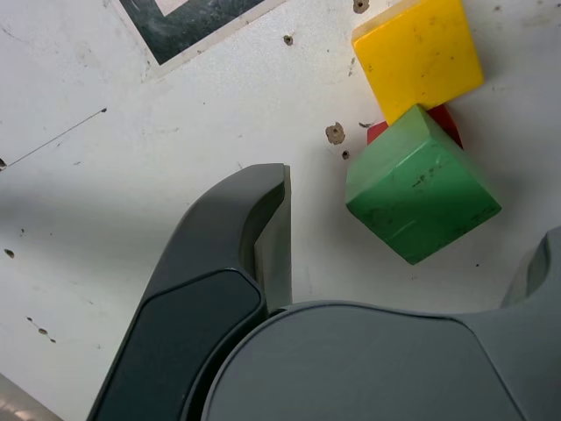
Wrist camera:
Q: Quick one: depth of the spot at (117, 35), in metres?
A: 0.189 m
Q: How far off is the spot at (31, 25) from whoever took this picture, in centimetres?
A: 19.6 cm
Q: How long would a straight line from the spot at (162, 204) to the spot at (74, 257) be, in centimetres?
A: 12.1 cm
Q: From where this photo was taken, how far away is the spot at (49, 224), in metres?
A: 0.287 m
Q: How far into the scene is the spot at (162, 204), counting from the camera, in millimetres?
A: 250 mm
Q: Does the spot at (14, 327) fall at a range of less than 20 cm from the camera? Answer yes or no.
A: No
